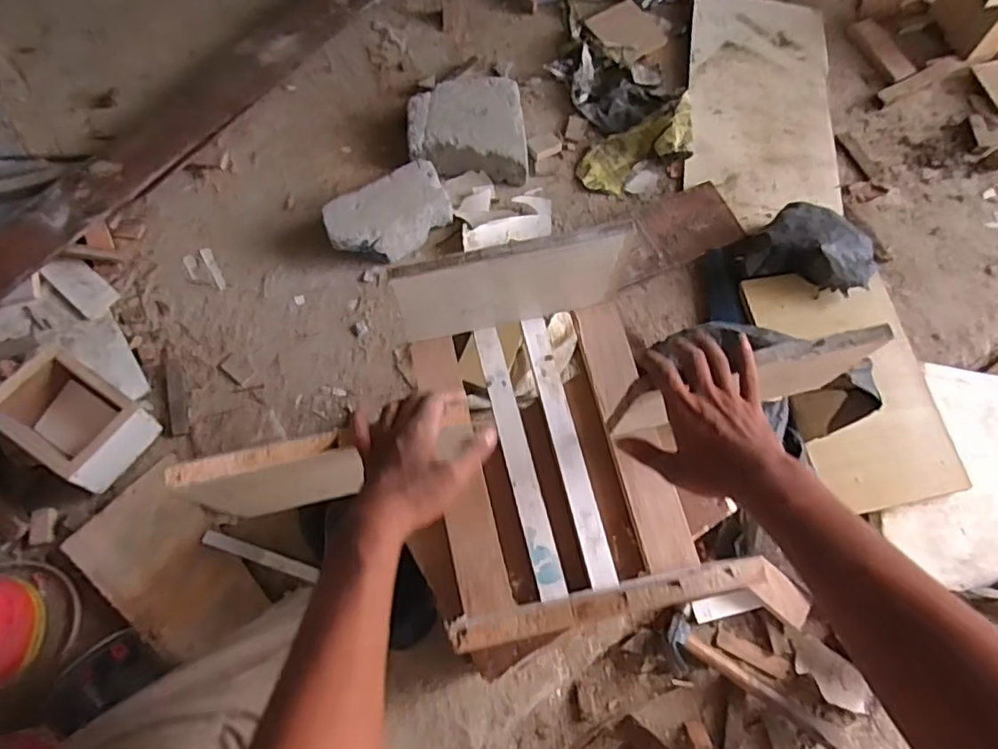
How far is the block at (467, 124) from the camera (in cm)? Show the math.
Opposite edges: (406, 131), (525, 131)
Actual size ≈ 21.2 cm
Size in pixels = 525 - 406 = 119 px
Focal length ≈ 620 px
Depth = focal length * actual size / size in pixels = 620 * 21.2 / 119 = 110.5 cm
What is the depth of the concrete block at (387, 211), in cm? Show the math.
Opposite edges: (333, 247), (447, 191)
Actual size ≈ 21.1 cm
Size in pixels = sqrt((447 - 333)^2 + (247 - 191)^2) = 127 px
Depth = focal length * actual size / size in pixels = 620 * 21.1 / 127 = 103.0 cm
